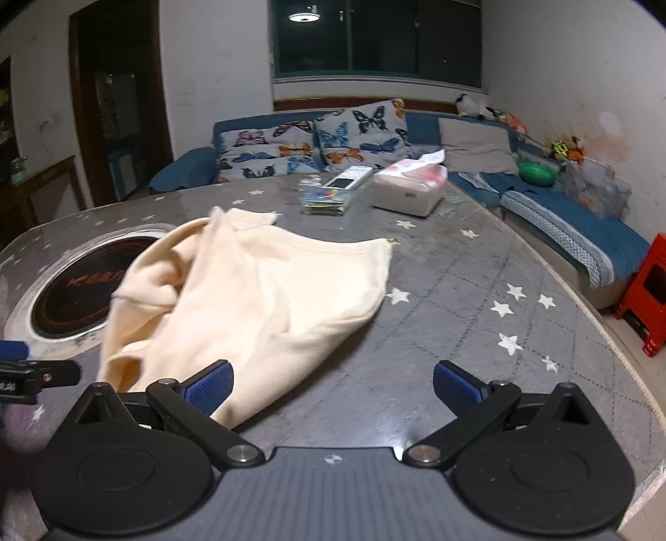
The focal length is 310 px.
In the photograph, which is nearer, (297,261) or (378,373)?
(378,373)

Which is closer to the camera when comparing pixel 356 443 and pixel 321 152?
pixel 356 443

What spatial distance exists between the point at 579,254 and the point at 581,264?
4.8 centimetres

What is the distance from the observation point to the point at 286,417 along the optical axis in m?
0.187

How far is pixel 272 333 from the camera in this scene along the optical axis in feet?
0.708

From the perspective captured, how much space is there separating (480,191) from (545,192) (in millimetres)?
485

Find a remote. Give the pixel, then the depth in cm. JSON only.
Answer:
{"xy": [348, 176], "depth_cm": 56.1}

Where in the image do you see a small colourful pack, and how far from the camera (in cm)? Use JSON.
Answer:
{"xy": [326, 199], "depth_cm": 45.0}

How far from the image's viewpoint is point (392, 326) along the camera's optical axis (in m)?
0.254

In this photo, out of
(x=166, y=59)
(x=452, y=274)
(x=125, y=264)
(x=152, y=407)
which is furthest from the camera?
(x=166, y=59)

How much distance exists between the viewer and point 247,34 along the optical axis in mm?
1543

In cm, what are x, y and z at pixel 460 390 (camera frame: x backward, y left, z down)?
(-10.3, -4.7, 3.8)

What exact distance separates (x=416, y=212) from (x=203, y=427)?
423 millimetres

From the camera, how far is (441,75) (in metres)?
2.422

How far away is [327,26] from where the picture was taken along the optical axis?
2.073m

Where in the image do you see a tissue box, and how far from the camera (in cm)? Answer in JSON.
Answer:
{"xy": [410, 189], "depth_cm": 41.9}

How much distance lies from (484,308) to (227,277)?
23.5 centimetres

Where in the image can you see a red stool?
[646, 295]

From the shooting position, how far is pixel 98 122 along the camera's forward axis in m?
1.798

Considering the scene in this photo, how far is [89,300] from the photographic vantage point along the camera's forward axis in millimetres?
302

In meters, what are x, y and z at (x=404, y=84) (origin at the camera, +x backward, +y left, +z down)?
(-2.265, -0.637, -1.810)
